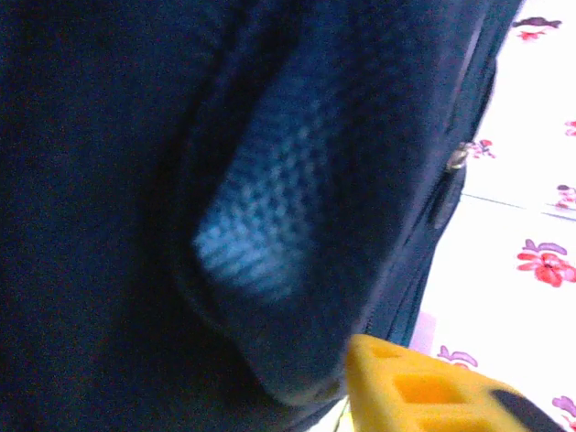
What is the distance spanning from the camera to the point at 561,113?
478 mm

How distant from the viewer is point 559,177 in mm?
610

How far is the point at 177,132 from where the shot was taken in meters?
0.057

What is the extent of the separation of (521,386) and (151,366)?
788 mm

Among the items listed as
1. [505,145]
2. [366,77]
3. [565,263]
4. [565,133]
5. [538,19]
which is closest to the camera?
[366,77]

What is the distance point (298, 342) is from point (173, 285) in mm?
25

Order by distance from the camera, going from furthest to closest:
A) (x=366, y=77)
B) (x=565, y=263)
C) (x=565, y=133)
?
1. (x=565, y=263)
2. (x=565, y=133)
3. (x=366, y=77)

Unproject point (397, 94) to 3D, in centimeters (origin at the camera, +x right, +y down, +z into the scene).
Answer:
(1.6, -1.8, 5.2)

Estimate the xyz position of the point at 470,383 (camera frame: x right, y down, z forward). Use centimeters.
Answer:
(3.3, 3.0, 6.4)

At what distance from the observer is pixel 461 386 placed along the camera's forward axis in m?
0.064

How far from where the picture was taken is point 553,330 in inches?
25.84

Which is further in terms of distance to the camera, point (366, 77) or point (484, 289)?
point (484, 289)

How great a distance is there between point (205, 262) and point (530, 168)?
0.718m

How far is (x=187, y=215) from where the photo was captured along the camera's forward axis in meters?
0.061

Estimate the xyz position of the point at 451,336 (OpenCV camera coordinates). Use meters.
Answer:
(0.329, 0.243, 0.722)

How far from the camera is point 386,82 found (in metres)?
0.052

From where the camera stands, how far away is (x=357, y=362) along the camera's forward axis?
0.073 metres

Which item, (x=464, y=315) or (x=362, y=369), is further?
(x=464, y=315)

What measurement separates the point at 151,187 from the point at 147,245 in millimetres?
10

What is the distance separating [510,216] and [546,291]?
0.530ft

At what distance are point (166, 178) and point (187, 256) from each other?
0.54 inches

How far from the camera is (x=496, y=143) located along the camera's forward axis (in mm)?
593

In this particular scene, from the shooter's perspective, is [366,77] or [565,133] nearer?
[366,77]
